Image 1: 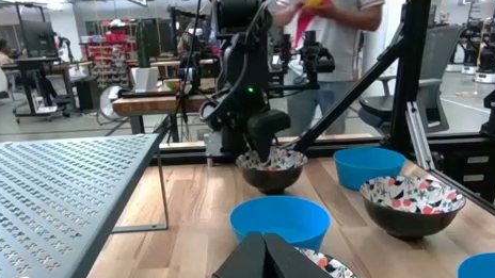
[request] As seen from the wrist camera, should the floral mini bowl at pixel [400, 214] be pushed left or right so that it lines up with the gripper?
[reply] Left
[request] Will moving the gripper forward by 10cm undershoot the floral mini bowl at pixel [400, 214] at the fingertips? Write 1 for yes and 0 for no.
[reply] 1
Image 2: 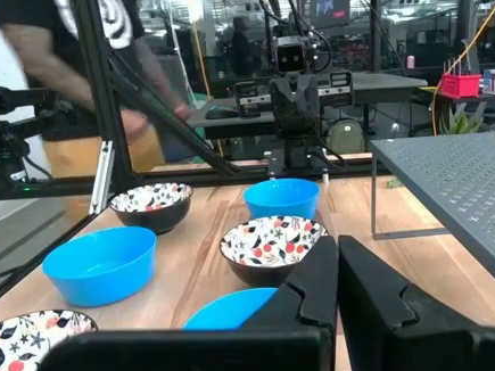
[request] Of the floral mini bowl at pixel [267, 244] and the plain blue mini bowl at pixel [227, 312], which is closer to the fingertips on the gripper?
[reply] The plain blue mini bowl
